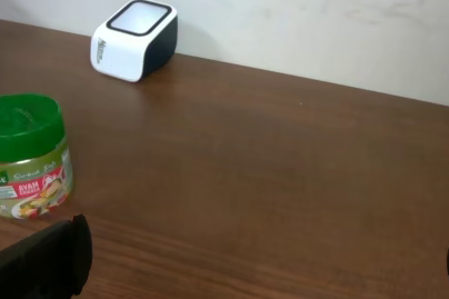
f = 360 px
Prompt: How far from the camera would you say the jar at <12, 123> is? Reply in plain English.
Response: Estimated at 267 millimetres.

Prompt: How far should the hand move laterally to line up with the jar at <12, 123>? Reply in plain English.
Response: Just about 186 millimetres to the left.

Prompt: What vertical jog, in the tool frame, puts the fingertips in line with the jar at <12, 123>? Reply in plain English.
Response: Move 49 millimetres down.

